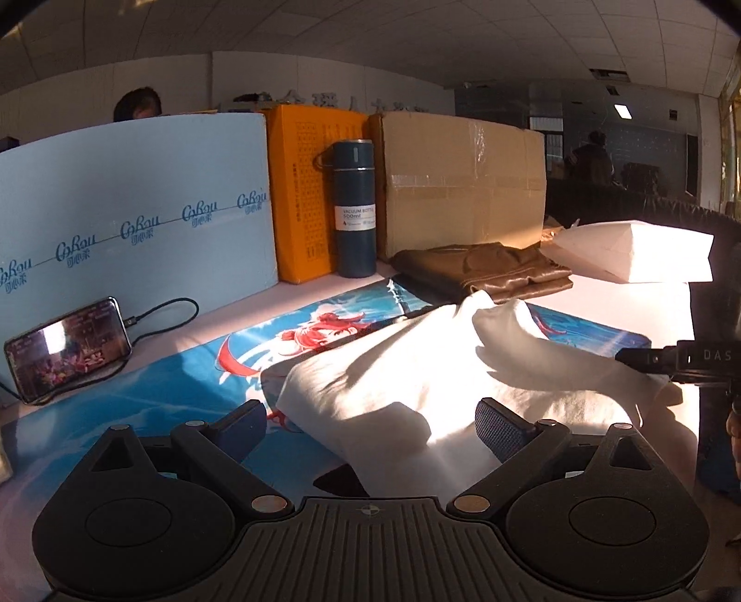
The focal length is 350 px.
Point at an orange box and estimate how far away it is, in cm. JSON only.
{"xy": [301, 190], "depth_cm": 50.1}
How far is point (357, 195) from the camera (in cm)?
50.7
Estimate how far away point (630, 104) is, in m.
3.832
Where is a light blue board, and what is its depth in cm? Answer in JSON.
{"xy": [139, 218], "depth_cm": 33.2}
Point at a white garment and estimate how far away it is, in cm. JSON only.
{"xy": [417, 385], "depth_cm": 22.5}
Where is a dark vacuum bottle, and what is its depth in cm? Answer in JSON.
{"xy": [354, 209], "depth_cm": 51.4}
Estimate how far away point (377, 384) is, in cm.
22.0
